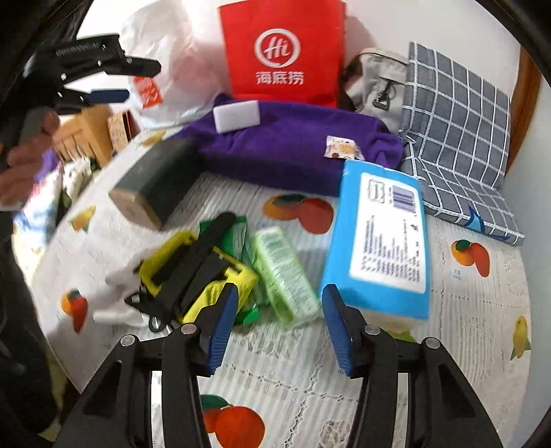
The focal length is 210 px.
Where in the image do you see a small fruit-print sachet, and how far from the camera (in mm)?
(343,149), 304 mm

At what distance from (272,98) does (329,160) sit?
206 millimetres

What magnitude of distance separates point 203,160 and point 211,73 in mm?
263

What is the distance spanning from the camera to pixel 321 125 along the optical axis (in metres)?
0.356

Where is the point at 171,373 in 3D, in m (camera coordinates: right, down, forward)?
(-0.035, 0.044, 0.051)

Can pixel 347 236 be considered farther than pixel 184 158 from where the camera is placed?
No

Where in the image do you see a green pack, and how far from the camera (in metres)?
[284,272], 0.144 metres

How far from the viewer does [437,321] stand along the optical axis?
16.0 cm

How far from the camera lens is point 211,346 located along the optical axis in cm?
7.0

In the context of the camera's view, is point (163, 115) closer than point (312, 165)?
No

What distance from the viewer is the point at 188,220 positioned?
0.251 metres

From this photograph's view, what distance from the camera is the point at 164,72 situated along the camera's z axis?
0.276m

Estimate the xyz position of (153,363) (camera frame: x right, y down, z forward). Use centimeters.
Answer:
(-5.0, 5.1, 6.1)

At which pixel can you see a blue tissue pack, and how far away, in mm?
(379,241), 151 mm

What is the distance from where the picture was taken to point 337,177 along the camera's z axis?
239mm

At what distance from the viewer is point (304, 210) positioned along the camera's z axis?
0.249 m

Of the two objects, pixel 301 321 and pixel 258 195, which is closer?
pixel 301 321

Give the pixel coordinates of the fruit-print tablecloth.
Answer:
(465, 327)

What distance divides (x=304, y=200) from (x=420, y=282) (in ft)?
0.544

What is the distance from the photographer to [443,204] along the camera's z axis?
0.703 feet

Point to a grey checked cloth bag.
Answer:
[458,138]

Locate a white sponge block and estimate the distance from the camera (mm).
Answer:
[237,115], 331 mm

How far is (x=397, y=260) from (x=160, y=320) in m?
0.191
